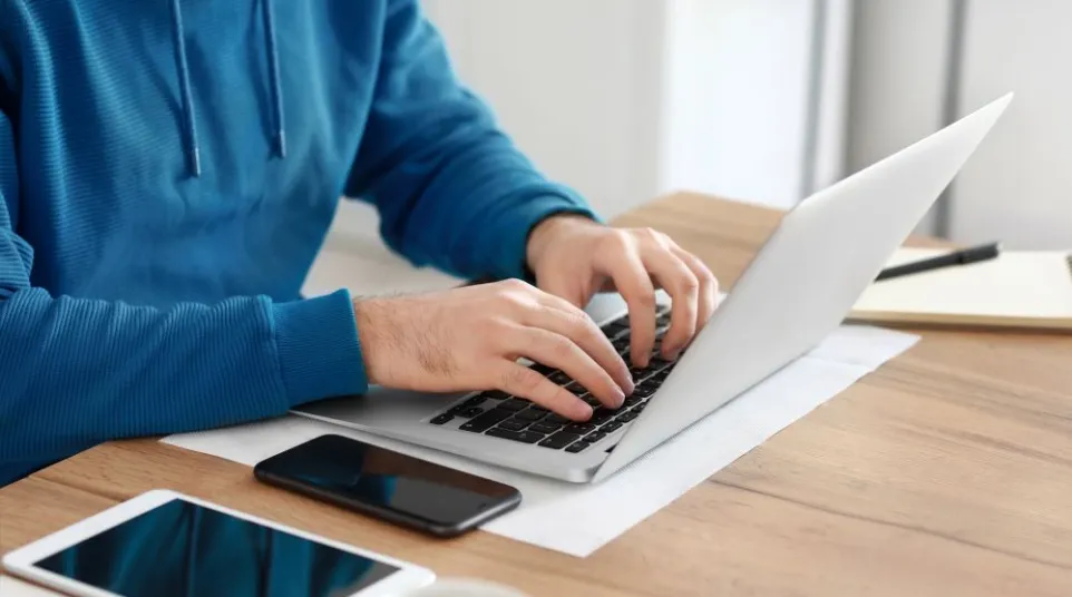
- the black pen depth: 1.65 m
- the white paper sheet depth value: 1.24 m
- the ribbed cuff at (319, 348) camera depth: 1.34 m
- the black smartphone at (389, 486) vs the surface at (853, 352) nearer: the black smartphone at (389, 486)
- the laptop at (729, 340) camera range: 1.26 m
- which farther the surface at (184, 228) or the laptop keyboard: the surface at (184, 228)
